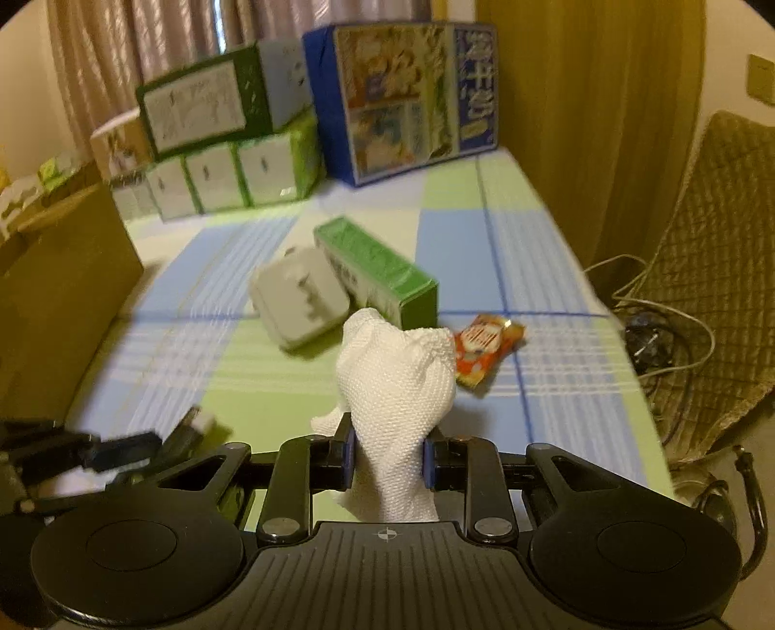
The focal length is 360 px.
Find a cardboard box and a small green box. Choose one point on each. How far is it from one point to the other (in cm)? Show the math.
Cardboard box: at (405, 97), depth ≈ 40.9 cm
Small green box: at (383, 281), depth ≈ 22.9 cm
Difference in the image plane ≈ 28.5 cm
Depth difference = 40.9 − 22.9 = 18.0 cm
Total distance = √(difference in the image plane² + depth difference²) = √(28.5² + 18.0²) = 33.7 cm
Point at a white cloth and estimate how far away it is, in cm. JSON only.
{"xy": [396, 377], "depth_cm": 12.4}
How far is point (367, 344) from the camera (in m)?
0.138
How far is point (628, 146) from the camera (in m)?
0.545
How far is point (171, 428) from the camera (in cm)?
22.5
